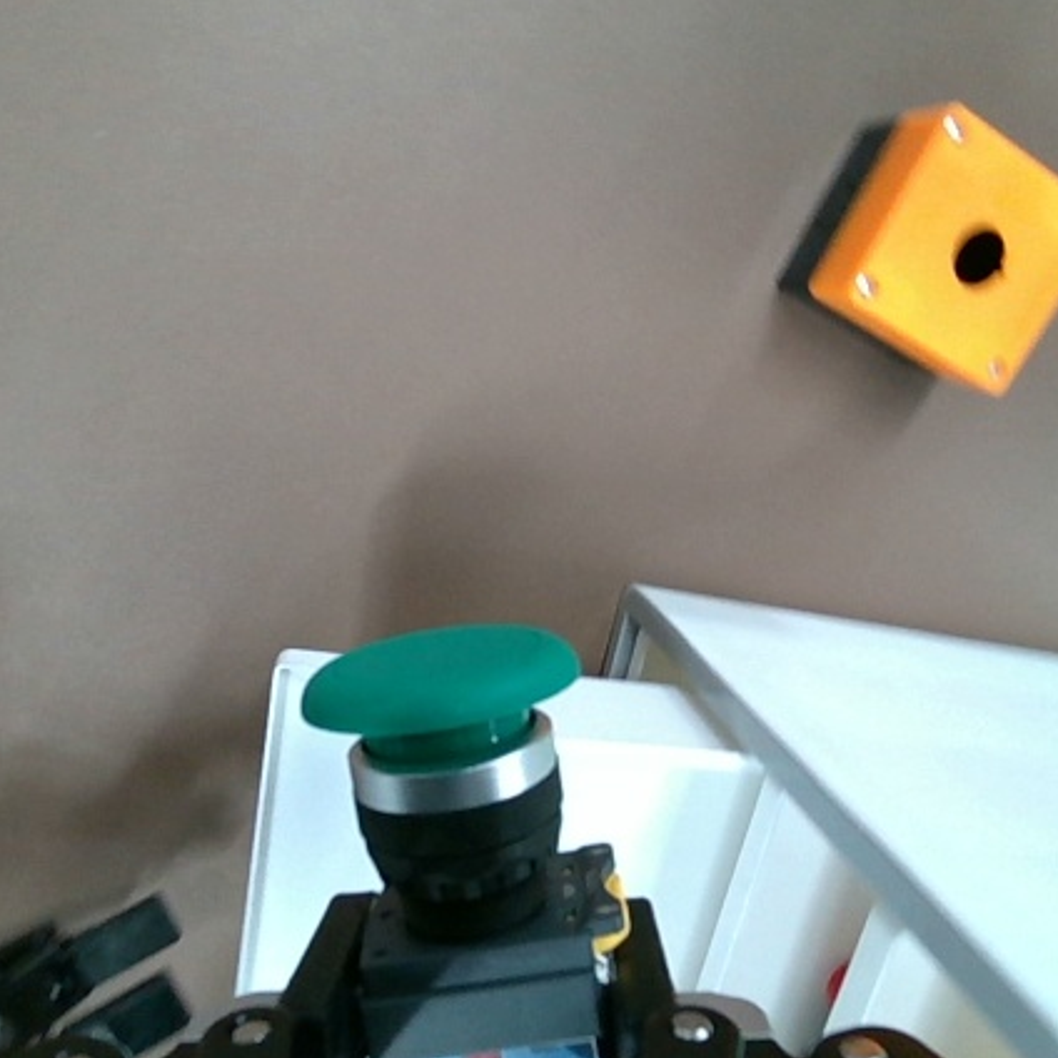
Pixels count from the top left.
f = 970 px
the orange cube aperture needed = 4.0 inches
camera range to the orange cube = 13.4 inches
